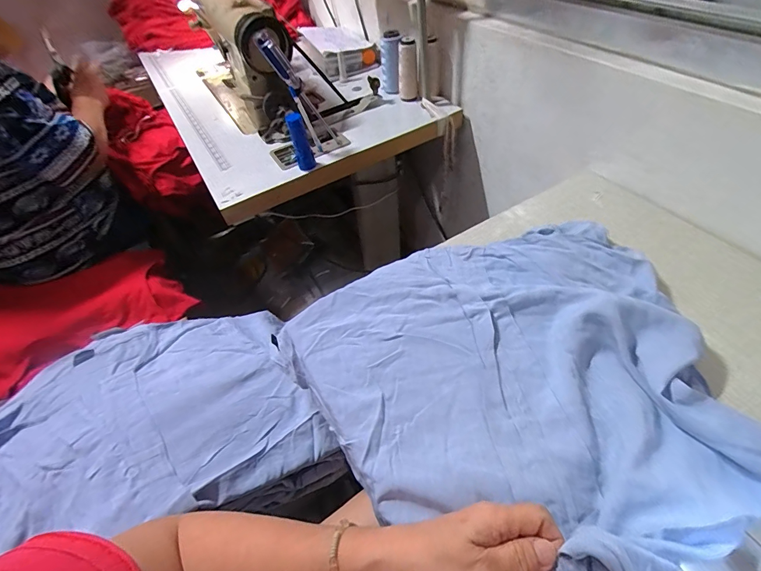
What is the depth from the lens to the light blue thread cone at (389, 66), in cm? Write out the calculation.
Edges: (391, 30), (388, 94)
Physical size across the view ≈ 14.0 cm
Size in the image = √((391 - 388)² + (94 - 30)²) = 64 px
Focal length ≈ 370 px
Distance from the camera = focal length · physical size / size in the image = 370 · 14.0 / 64 = 80.9 cm
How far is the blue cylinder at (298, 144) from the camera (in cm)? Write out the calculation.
Edges: (289, 111), (309, 171)
Physical size across the view ≈ 11.2 cm
Size in the image = √((309 - 289)² + (171 - 111)²) = 63 px
Distance from the camera = focal length · physical size / size in the image = 370 · 11.2 / 63 = 65.8 cm
